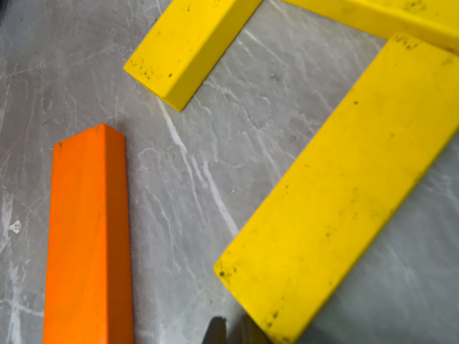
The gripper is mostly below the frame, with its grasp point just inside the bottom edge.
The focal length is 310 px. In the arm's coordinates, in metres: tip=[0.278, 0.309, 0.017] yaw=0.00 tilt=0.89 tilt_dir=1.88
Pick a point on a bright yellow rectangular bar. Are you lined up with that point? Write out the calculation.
Bright yellow rectangular bar: pixel (324, 213)
Spot straight below the gripper: (241, 331)
Gap right in the picture ≈ 0.030 m
Gap up in the picture ≈ 0.031 m
Picture right, in the arm's axes = (cos(yaw), sin(yaw)) = (cos(0.00), sin(0.00)) = (1.000, 0.000)
Picture up, in the arm's axes = (-sin(yaw), cos(yaw)) = (0.000, 1.000)
Move = gap right · picture right + gap up · picture up = 0.030 · (1.000, 0.000) + 0.031 · (0.000, 1.000) = (0.030, 0.031) m
Target = tip + move = (0.278, 0.309) + (0.030, 0.031) = (0.308, 0.340) m
Distance to move = √(0.030² + 0.031²) = 0.043 m
Lined up (within 0.02 m)? 0.043 ≥ 0.02, so no
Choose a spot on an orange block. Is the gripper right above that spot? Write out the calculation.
Orange block: pixel (86, 334)
Spot straight below the gripper: (241, 331)
Gap right in the picture ≈ -0.050 m
Gap up in the picture ≈ -0.002 m
Picture right, in the arm's axes = (cos(yaw), sin(yaw)) = (cos(0.00), sin(0.00)) = (1.000, 0.000)
Picture up, in the arm's axes = (-sin(yaw), cos(yaw)) = (0.000, 1.000)
Move = gap right · picture right + gap up · picture up = -0.050 · (1.000, 0.000) + (-0.002) · (0.000, 1.000) = (-0.050, -0.002) m
Target = tip + move = (0.278, 0.309) + (-0.050, -0.002) = (0.228, 0.307) m
Distance to move = √((-0.050)² + (-0.002)²) = 0.050 m
Lined up (within 0.02 m)? 0.050 ≥ 0.02, so no
